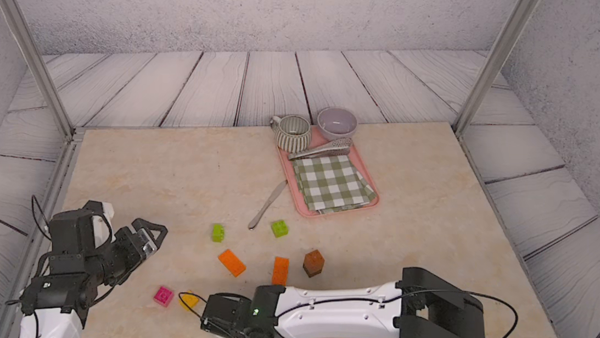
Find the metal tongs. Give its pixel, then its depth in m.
(338, 147), 1.128 m
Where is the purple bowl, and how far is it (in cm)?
(338, 123), 120.4 cm
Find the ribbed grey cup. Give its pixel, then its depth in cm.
(293, 133), 112.9 cm
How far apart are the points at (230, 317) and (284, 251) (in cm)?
35.1
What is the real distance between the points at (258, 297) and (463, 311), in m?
0.272
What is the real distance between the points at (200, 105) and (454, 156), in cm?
74.2
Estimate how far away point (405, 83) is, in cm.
116.5
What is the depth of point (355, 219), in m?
1.027
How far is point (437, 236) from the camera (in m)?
1.003
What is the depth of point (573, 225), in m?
0.857
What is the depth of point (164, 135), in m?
1.236
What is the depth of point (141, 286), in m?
0.921
